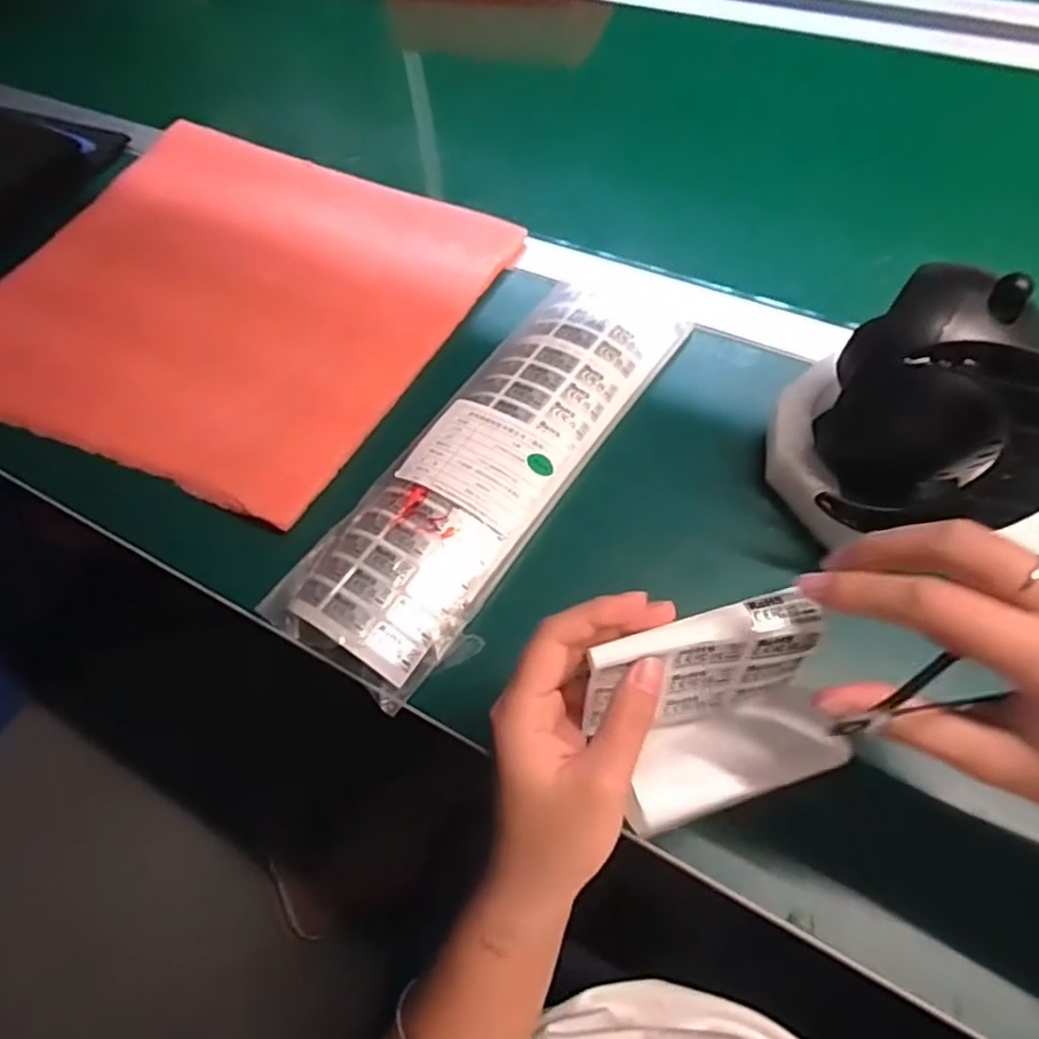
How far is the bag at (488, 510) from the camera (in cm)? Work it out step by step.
Endpoints: (663, 308), (332, 663)
True size ≈ 33.2 cm
Size in pixels = √((663 - 332)² + (663 - 308)²) = 485 px
Focal length ≈ 670 px
Depth = focal length · true size / size in pixels = 670 · 33.2 / 485 = 45.9 cm
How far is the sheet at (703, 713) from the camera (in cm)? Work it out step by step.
Endpoints: (582, 708), (822, 634)
True size ≈ 11.0 cm
Size in pixels = √((822 - 582)² + (708 - 634)²) = 251 px
Depth = focal length · true size / size in pixels = 670 · 11.0 / 251 = 29.4 cm
